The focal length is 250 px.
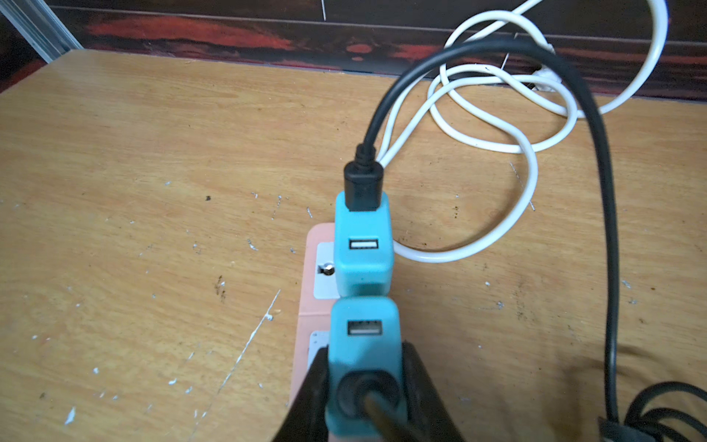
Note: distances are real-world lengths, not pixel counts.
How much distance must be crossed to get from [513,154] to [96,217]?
376 millimetres

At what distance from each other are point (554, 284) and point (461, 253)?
0.206 feet

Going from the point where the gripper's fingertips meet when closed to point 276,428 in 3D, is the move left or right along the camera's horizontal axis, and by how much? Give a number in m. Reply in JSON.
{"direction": "left", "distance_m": 0.045}

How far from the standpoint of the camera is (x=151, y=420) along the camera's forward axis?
0.138 metres

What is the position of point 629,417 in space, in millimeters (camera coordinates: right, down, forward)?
(128, 88, 116)

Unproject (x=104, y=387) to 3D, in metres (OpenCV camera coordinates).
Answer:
(-0.152, 0.093, 0.147)

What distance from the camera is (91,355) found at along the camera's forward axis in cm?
15.6

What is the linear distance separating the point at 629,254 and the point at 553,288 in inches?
2.66

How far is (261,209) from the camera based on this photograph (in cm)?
21.0

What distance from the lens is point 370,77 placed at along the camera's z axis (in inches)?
12.20

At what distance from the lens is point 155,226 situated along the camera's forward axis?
0.206 meters

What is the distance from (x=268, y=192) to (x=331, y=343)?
16.7 centimetres

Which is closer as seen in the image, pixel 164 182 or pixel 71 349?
pixel 71 349

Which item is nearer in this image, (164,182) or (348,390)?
(348,390)

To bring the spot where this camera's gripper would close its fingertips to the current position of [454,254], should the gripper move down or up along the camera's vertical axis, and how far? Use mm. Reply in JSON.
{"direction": "up", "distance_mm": 27}

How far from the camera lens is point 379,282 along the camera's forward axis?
0.324ft

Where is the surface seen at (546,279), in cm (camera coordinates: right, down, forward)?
(13.0, 3.9, 17.0)

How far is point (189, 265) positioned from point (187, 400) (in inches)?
3.28

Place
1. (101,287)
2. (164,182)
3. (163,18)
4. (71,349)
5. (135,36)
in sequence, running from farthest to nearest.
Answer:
(135,36), (163,18), (164,182), (101,287), (71,349)

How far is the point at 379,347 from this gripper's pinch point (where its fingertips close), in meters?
0.021

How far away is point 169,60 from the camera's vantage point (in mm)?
351

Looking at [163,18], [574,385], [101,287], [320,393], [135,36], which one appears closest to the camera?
[320,393]

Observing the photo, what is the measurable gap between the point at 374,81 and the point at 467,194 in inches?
7.20

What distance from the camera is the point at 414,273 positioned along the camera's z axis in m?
0.175

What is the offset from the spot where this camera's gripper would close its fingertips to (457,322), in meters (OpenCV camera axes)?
(0.063, 0.011, 0.063)

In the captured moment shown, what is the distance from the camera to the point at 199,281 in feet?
0.587
